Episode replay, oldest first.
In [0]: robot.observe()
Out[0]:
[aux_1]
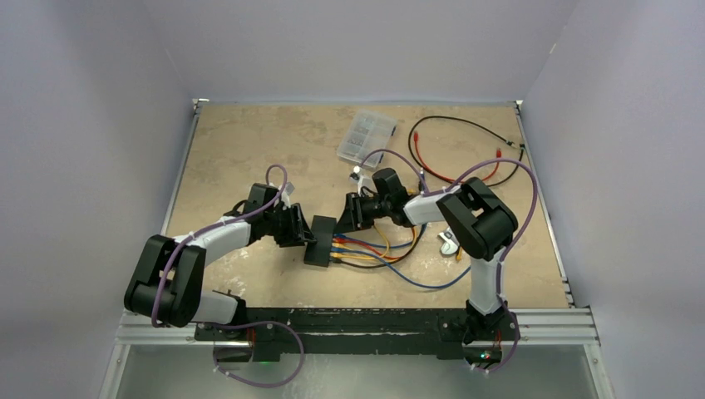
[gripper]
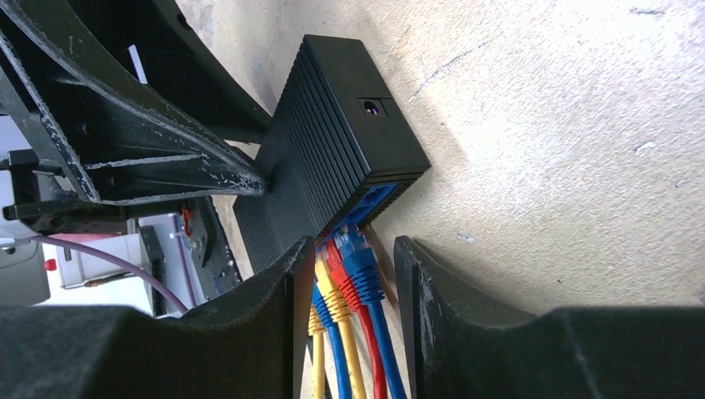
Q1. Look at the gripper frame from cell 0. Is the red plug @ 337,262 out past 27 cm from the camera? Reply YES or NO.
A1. NO.

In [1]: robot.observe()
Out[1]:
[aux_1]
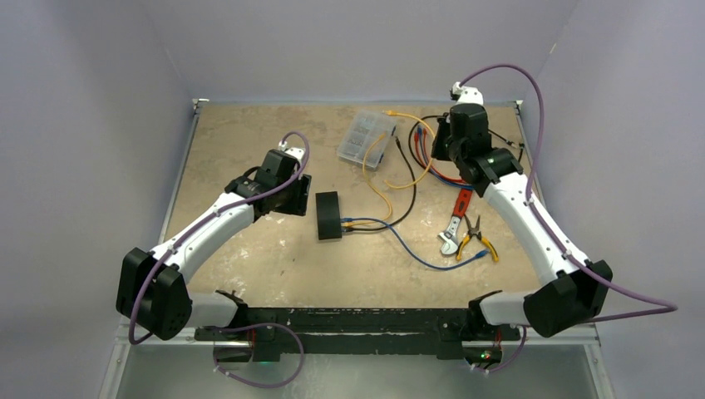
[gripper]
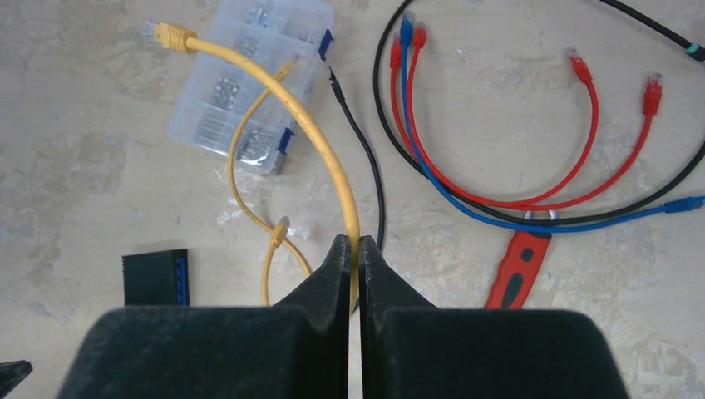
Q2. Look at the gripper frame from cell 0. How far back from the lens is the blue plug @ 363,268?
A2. 15.5 cm, roughly.

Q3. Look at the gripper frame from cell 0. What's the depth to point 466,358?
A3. Close to 5.4 cm.

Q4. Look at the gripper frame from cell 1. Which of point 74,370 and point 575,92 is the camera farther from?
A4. It would be point 575,92.

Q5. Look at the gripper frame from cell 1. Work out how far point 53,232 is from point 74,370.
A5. Roughly 57.2 cm in a straight line.

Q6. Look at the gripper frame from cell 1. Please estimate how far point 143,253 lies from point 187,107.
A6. That's roughly 17.4 cm.

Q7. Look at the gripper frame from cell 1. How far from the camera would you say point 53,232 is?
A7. 46.3 cm or so.

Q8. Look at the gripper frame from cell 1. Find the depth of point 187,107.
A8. 40.7 cm.

